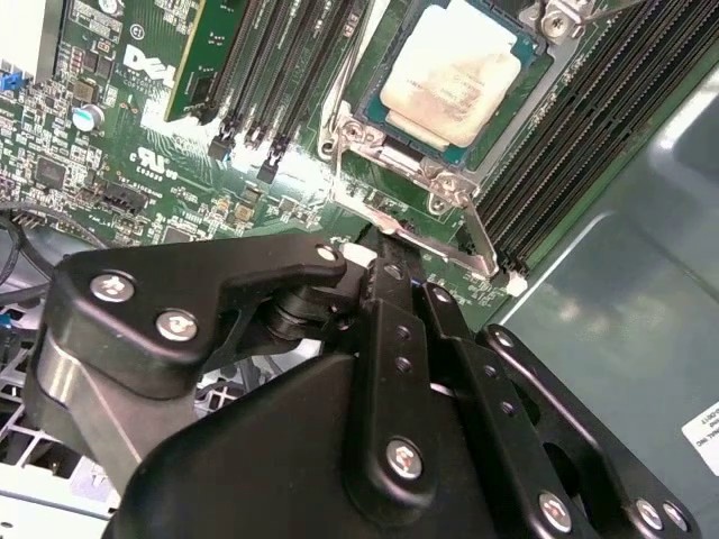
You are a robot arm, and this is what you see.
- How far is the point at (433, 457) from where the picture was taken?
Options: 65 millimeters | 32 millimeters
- 65 millimeters
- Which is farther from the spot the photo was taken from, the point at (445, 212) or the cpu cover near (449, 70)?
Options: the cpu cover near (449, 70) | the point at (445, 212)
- the point at (445, 212)
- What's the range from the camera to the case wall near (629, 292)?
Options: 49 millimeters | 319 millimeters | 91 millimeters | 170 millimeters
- 170 millimeters
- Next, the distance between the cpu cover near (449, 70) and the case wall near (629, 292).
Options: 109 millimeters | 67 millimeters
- 109 millimeters
